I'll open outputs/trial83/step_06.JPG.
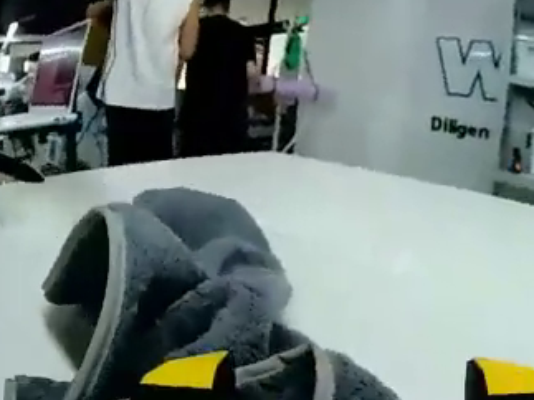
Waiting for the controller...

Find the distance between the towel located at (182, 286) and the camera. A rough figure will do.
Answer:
185 millimetres
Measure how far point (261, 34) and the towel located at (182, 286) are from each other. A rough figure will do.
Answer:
4351 millimetres
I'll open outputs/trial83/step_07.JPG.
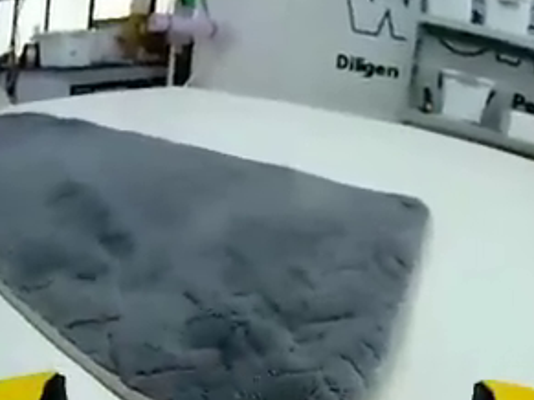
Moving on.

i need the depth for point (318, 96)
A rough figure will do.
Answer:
2802 millimetres
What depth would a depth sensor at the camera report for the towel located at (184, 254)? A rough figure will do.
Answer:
234 millimetres
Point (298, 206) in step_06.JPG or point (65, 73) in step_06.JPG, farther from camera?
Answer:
point (65, 73) in step_06.JPG
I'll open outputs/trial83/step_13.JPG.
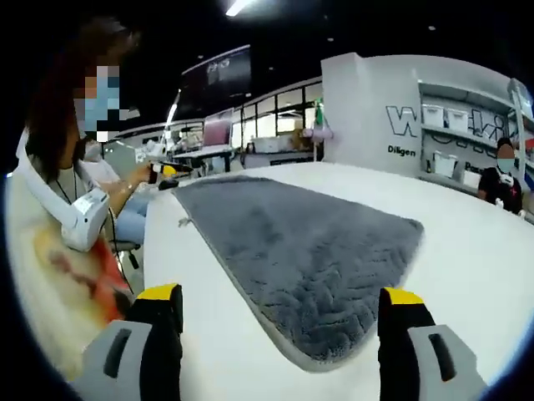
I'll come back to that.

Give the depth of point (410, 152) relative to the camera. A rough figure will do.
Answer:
1927 millimetres
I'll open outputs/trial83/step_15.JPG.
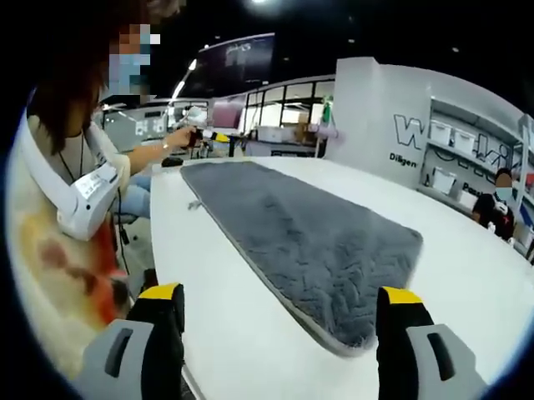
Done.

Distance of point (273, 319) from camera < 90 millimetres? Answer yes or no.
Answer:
no
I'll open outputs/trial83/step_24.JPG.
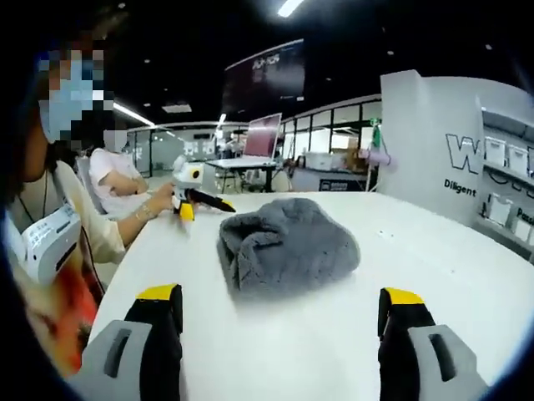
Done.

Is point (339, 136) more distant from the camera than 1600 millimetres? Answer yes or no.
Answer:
yes
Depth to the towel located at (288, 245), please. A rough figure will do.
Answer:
230 millimetres
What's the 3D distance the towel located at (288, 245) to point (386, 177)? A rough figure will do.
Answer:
2763 millimetres
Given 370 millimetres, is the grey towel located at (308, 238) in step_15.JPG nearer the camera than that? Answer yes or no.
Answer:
yes
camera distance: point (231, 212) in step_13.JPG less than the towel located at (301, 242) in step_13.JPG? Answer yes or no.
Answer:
no
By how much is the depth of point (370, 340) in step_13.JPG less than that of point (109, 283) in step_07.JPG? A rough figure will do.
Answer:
95 millimetres
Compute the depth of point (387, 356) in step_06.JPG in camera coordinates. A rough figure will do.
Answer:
222 millimetres
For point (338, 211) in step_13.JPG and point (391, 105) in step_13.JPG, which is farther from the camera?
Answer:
point (391, 105) in step_13.JPG
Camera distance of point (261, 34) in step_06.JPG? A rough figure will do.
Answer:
4002 millimetres
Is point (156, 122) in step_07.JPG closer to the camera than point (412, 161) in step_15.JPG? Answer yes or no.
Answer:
yes
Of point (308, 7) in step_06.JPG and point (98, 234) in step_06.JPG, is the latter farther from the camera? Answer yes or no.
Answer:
no
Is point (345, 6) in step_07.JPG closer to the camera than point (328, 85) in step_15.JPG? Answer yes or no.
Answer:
yes
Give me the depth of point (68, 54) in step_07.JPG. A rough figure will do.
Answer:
2163 millimetres
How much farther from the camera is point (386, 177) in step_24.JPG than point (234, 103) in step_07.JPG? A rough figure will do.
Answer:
1336 millimetres
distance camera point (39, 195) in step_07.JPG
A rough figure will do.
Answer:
288 millimetres
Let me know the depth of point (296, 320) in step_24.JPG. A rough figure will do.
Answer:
168 millimetres
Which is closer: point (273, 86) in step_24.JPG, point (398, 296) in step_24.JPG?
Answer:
point (398, 296) in step_24.JPG
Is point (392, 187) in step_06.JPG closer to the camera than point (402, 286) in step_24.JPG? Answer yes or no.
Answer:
no
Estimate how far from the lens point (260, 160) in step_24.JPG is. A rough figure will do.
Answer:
802 millimetres
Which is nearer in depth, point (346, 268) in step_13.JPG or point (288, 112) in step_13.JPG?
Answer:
point (346, 268) in step_13.JPG
